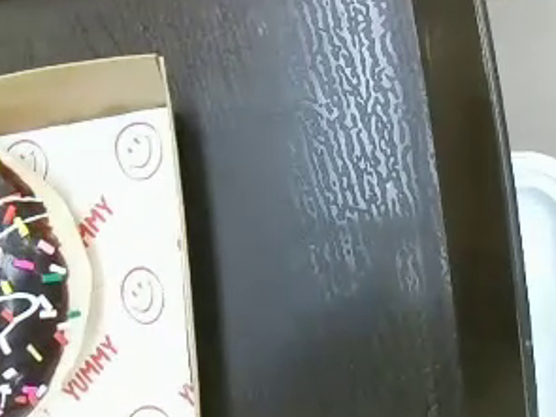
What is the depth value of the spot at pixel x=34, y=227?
Roughly 18.1 cm
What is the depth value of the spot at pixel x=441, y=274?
Roughly 20.0 cm
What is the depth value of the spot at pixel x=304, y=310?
Roughly 20.7 cm
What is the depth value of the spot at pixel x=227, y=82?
Roughly 21.1 cm
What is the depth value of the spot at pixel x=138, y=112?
Roughly 19.7 cm
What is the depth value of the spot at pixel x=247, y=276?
Roughly 21.0 cm
